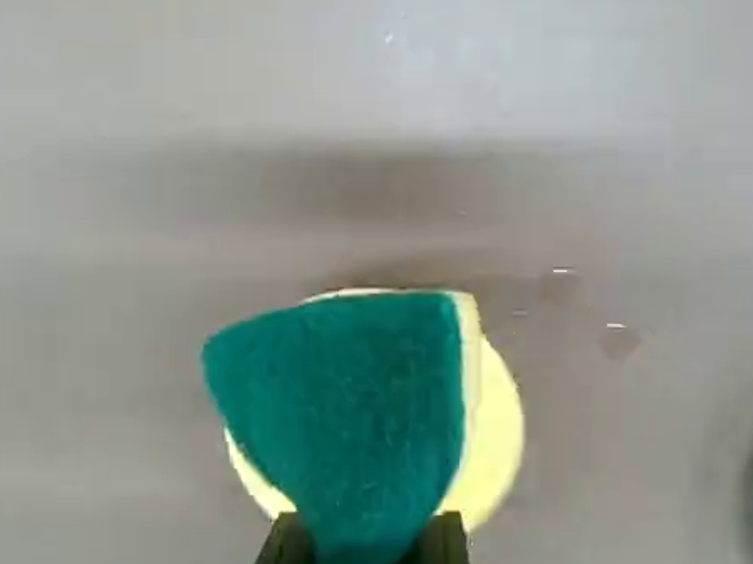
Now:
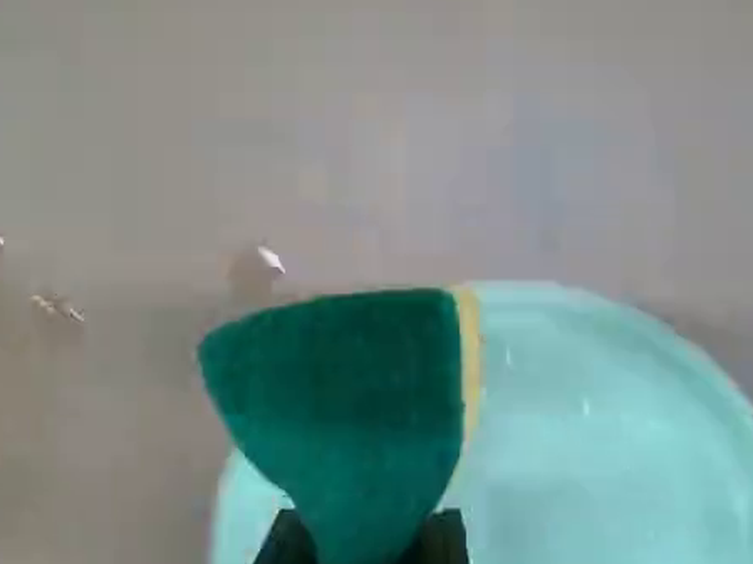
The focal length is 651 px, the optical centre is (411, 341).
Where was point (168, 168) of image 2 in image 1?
[717, 223]
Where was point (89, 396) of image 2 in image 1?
[632, 396]
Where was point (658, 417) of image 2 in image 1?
out of view
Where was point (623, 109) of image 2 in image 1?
out of view
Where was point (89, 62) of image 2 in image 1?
[660, 141]
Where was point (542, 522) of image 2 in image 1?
out of view
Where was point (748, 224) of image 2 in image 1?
out of view
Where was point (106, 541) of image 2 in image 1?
[632, 495]
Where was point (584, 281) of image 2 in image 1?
out of view
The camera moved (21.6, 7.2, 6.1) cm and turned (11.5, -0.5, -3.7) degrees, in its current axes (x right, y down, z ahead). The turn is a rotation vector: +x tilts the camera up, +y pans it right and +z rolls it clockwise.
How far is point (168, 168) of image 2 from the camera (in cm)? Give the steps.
Match in image 1: (717, 223)
Lens distortion: small
Without the rotation = (717, 223) rotated by (-11.5, 0.5, 3.7) degrees = (723, 375)
Disparity in x = 723 - 168 = 555 px
Pixels from centre = 723 - 411 = 312 px
Depth = (focal length * move right - pixels from centre * move ahead) / disparity = (651 * 21.6 - 312 * 6.1) / 555 = (14061.6 - 1903.2) / 555 = 12158.4 / 555 = 21.9 cm
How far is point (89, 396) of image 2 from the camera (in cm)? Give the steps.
Match in image 1: (632, 396)
Lens distortion: small
Without the rotation = (632, 396) rotated by (-11.5, 0.5, 3.7) degrees = (639, 547)
Disparity in x = 639 - 89 = 550 px
Pixels from centre = 639 - 411 = 228 px
Depth = (focal length * move right - pixels from centre * move ahead) / disparity = (651 * 21.6 - 228 * 6.1) / 550 = (14061.6 - 1390.8) / 550 = 12670.8 / 550 = 23.0 cm
